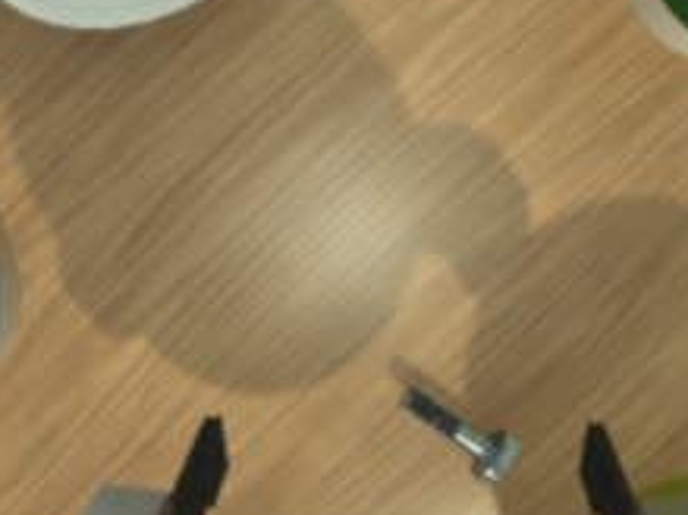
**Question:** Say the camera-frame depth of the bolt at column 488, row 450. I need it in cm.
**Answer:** 16.4 cm

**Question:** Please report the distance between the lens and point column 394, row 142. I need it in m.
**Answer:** 0.167 m

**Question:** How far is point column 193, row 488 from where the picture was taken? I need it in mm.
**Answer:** 126 mm

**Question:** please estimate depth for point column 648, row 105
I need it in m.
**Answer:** 0.167 m

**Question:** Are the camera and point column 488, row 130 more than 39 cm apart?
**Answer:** No

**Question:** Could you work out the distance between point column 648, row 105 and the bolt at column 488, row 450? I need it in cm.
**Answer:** 9.9 cm

